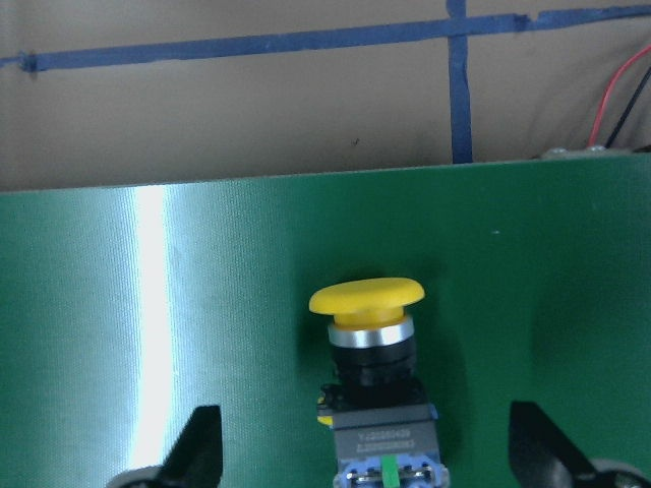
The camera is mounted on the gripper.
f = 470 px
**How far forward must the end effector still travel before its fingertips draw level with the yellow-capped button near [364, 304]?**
0.3 inches.

